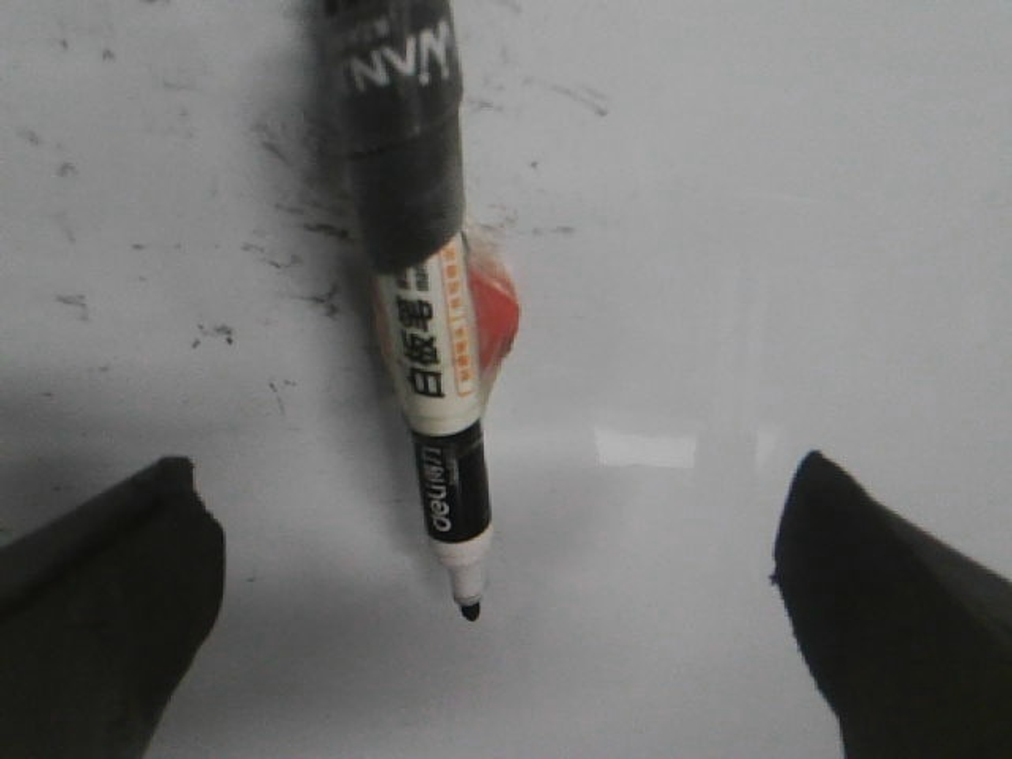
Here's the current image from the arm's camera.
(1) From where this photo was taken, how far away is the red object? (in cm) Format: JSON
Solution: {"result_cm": 15.6}
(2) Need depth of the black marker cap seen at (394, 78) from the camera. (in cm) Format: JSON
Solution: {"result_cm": 11.9}
